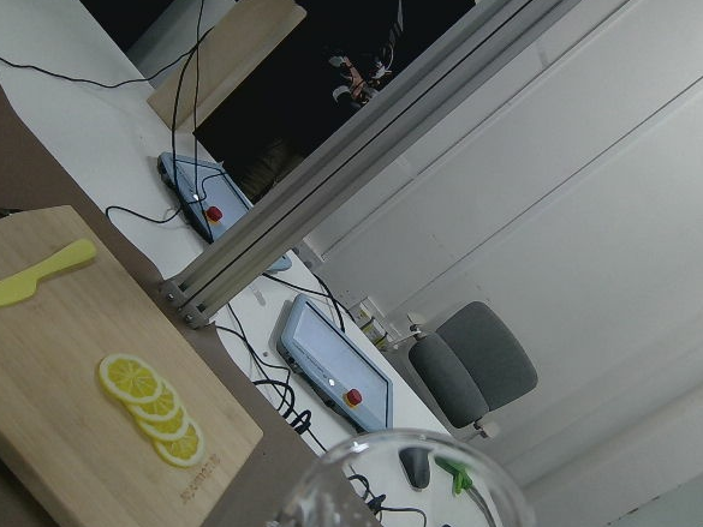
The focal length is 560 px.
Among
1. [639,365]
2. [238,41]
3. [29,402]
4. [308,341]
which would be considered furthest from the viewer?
[639,365]

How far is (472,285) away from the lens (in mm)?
2555

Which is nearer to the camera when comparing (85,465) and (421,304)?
(85,465)

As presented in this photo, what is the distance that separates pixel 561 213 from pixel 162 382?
86.56 inches

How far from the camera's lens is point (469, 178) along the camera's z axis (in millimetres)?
2436

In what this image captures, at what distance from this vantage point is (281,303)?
113.2cm

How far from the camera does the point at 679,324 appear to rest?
2425 mm

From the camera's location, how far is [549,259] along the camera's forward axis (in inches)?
97.05

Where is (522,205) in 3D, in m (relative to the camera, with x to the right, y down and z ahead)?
(0.744, -0.251, 2.426)

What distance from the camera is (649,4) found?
215.6cm

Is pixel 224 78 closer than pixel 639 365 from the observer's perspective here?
Yes

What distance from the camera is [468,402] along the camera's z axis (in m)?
2.26

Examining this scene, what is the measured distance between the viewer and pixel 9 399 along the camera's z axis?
40.2 centimetres

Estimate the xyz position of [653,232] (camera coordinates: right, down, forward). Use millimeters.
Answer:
(1280, -133, 2358)

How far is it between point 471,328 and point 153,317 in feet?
6.34

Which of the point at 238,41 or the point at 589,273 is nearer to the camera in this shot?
the point at 238,41

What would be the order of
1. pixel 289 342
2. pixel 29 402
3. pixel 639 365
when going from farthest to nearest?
1. pixel 639 365
2. pixel 289 342
3. pixel 29 402

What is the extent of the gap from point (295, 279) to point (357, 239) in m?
1.35

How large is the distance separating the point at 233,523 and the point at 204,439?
0.08 meters

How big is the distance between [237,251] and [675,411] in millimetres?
2181

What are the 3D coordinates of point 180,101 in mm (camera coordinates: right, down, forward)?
(-379, -360, 1237)

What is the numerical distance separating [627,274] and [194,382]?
2.30m

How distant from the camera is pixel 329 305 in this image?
4.268 feet
